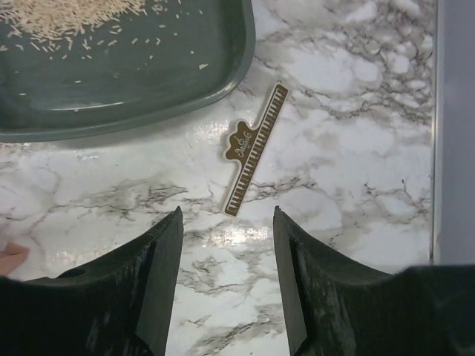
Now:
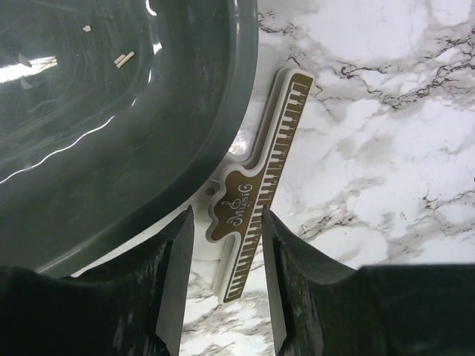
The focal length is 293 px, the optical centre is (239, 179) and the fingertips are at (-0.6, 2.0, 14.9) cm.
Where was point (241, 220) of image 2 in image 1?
[243, 154]
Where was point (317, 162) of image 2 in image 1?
[290, 139]
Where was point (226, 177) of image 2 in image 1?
[238, 123]
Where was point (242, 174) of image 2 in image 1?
[246, 125]
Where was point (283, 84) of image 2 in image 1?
[272, 88]
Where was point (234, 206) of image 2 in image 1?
[240, 142]
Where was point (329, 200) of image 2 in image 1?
[298, 166]
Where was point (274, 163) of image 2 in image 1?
[264, 128]
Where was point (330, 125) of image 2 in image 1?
[299, 119]
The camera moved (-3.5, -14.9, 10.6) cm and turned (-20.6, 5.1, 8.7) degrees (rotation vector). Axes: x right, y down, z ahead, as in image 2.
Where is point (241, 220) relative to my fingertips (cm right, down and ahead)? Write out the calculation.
Same point in image 1: (243, 154)
Lens distortion: small
With the camera's turn undone = (243, 154) rotated by (20.6, -5.1, -8.7) degrees = (203, 41)
Parallax in y = 41 - 220 = -179 px
Pixels from centre = 41 - 179 = -138 px
Depth = (focal length * move down - pixels from centre * move ahead) / parallax = (293 * (-14.9) - (-138) * 10.6) / (-179) = (-4365.7 - (-1462.8)) / (-179) = -2902.9 / (-179) = 16.2 cm
Right of the camera = (x - centre x) * depth / focal length = (241 - 239) * 16.2 / 293 = 0.1 cm
Down from the camera = (y - centre y) * depth / focal length = (220 - 179) * 16.2 / 293 = 2.3 cm
Offset = (right, down, depth) - fingertips = (0.1, 2.3, 16.2) - (-0.6, 2.0, 14.9) = (0.7, 0.3, 1.3) cm
Between the fingers? maybe
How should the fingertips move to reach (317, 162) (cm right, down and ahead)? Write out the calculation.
Same point in image 1: (290, 139)
Lens distortion: small
With the camera's turn undone = (290, 139) rotated by (20.6, -5.1, -8.7) degrees = (252, 16)
Parallax in y = 16 - 162 = -146 px
Pixels from centre = 16 - 179 = -163 px
Depth = (focal length * move down - pixels from centre * move ahead) / parallax = (293 * (-14.9) - (-163) * 10.6) / (-146) = (-4365.7 - (-1727.8)) / (-146) = -2637.9 / (-146) = 18.1 cm
Right of the camera = (x - centre x) * depth / focal length = (317 - 239) * 18.1 / 293 = 4.8 cm
Down from the camera = (y - centre y) * depth / focal length = (162 - 179) * 18.1 / 293 = -1.1 cm
Offset = (right, down, depth) - fingertips = (4.8, -1.1, 18.1) - (-0.6, 2.0, 14.9) = (5.4, -3.1, 3.2) cm
Between the fingers? no
